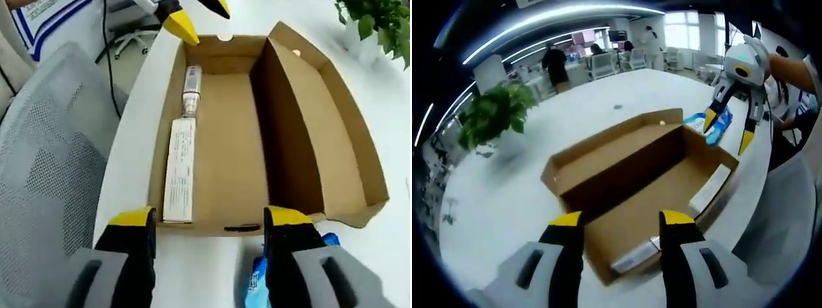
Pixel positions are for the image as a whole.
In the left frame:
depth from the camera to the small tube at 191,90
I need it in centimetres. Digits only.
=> 28.3
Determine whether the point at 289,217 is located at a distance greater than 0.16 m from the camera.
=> No.
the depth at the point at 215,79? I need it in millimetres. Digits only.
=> 332
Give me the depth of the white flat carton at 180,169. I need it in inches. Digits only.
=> 7.4
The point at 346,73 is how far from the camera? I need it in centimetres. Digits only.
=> 34.0
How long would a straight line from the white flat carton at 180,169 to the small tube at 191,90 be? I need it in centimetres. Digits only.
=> 15.1
